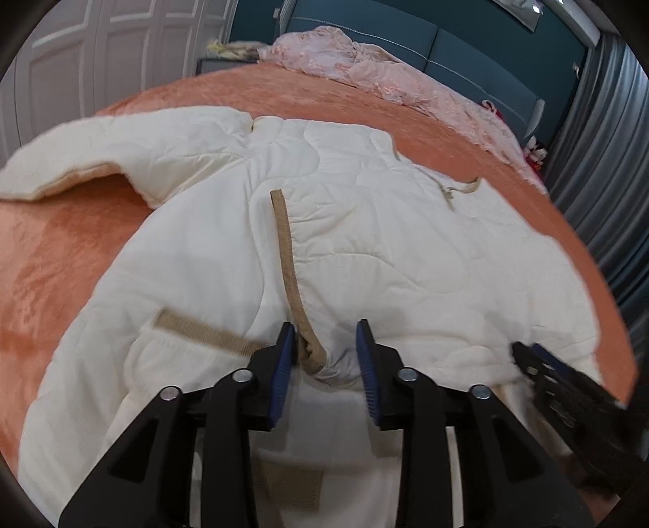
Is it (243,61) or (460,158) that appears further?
(243,61)

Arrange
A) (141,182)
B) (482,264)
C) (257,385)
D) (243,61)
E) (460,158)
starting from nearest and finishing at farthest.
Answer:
(257,385) < (141,182) < (482,264) < (460,158) < (243,61)

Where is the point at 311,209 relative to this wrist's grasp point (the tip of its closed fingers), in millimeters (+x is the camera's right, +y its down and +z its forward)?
(-9, -69, 25)

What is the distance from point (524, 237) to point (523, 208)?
395 millimetres

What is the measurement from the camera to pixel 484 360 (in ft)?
0.390

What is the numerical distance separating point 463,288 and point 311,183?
5.15 inches

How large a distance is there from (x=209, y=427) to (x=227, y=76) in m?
0.828

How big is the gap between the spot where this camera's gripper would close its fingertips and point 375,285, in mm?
35

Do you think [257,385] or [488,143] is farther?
[488,143]

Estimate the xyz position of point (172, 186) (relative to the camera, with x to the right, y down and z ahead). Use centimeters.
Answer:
(-10.2, -5.1, 13.8)

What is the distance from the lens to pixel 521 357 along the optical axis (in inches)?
4.81

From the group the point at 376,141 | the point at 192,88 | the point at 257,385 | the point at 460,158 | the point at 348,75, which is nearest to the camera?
the point at 257,385

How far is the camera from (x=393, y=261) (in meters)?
0.144

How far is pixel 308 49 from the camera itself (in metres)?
0.886

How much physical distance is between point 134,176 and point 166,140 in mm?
40

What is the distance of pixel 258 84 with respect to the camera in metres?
0.530

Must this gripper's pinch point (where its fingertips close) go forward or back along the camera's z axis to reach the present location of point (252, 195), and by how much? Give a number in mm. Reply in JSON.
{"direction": "forward", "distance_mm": 22}

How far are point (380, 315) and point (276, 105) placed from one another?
461 millimetres

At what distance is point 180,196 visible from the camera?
0.423 feet

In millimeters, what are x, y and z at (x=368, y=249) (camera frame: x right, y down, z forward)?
(25, -9, 145)

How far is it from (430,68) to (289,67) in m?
0.932

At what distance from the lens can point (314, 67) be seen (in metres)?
0.887

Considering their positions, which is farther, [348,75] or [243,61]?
[243,61]

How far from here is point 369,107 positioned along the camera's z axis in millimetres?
655

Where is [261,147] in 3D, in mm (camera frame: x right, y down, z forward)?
(-55, -100, 193)

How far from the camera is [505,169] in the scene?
0.860m

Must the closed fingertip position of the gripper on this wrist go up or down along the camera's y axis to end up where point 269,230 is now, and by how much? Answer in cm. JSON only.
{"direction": "up", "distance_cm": 5.4}
